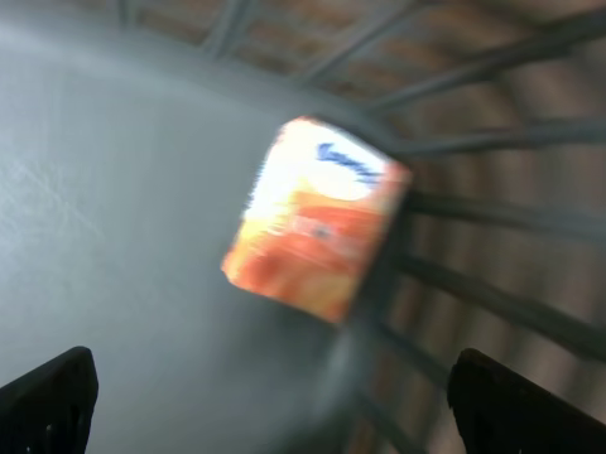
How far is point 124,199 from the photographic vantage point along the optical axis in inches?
6.62

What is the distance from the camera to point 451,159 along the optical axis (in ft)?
0.54

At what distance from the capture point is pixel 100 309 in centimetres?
17.1

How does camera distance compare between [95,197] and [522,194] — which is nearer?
[522,194]

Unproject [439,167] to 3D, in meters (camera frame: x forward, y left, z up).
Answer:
(0.170, -0.055, 0.024)

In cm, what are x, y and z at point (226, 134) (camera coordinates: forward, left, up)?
(17.4, 3.3, 4.0)

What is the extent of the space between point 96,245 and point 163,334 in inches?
1.94

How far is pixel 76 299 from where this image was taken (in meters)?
0.17

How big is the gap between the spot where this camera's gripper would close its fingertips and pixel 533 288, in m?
0.09

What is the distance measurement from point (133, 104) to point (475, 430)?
0.16 meters

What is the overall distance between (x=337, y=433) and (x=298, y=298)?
0.282ft

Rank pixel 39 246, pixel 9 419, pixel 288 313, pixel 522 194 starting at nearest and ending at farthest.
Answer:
pixel 9 419 → pixel 522 194 → pixel 39 246 → pixel 288 313

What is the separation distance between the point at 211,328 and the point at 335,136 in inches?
3.97

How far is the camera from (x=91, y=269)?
168 millimetres

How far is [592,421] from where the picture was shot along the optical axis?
6.7 centimetres

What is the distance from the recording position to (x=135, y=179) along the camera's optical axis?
0.552ft

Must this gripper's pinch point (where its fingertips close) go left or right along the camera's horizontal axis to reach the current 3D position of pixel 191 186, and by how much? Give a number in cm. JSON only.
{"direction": "left", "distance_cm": 4.0}

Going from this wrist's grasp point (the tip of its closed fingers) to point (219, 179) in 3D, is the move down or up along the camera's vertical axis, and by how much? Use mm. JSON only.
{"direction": "up", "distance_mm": 54}

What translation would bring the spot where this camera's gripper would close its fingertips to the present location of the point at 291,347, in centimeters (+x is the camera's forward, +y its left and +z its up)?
(10.1, -0.2, -2.4)

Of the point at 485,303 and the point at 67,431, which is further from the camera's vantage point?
the point at 485,303

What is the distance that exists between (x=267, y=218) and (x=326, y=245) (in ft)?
0.09

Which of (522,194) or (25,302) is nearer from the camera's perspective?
(522,194)

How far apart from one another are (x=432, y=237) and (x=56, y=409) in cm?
14.9

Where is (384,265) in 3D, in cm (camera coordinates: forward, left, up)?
(19.9, -3.8, -1.8)

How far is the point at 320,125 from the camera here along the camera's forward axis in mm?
165

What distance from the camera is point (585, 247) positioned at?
4.84 inches

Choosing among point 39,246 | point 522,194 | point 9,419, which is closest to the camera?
point 9,419
